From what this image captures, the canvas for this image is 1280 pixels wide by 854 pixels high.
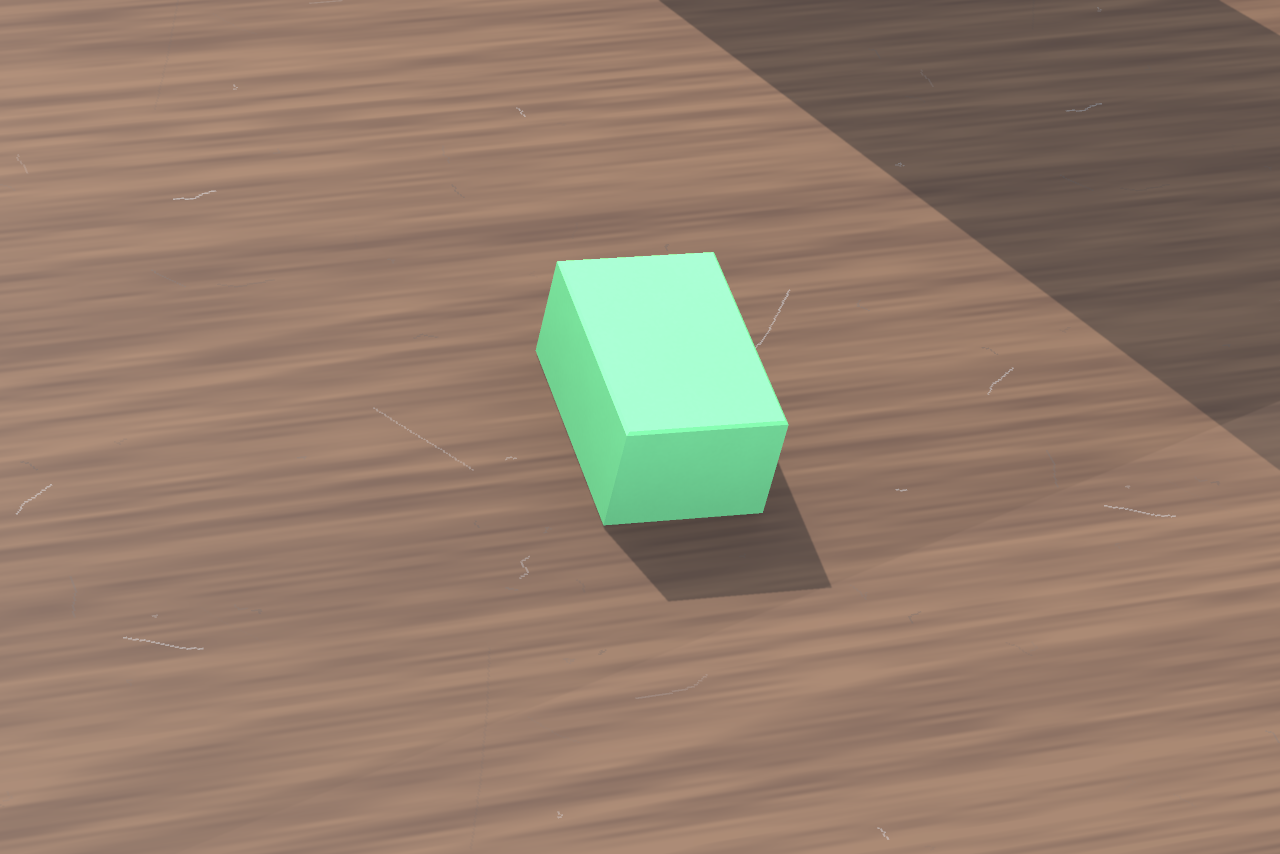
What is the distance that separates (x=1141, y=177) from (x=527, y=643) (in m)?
0.193

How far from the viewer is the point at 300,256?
87.7 centimetres

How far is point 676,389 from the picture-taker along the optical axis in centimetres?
83.6

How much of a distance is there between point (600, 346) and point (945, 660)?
0.270 ft

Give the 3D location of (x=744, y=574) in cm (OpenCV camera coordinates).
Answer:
(1.8, 2.6, 83.9)

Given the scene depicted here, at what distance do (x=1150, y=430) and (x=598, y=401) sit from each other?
11.4 cm

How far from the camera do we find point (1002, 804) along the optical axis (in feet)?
2.660

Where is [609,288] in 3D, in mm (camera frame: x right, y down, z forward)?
(-5, -25, 852)

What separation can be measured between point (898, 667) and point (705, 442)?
0.170 ft

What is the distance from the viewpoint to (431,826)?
782 millimetres

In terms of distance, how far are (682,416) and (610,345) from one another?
0.020 meters

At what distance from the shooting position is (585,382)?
844mm

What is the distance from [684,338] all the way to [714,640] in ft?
0.186

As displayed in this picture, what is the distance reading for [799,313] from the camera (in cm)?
89.2

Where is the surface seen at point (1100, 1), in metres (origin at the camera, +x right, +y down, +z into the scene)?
(0.095, -0.088, 0.980)

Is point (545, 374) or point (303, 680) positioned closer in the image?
point (303, 680)

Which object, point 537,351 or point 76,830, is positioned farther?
point 537,351

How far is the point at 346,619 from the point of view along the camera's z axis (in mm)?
813

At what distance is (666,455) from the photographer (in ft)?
2.729

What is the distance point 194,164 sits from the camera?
2.920 feet

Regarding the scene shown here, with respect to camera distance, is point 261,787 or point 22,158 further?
point 22,158
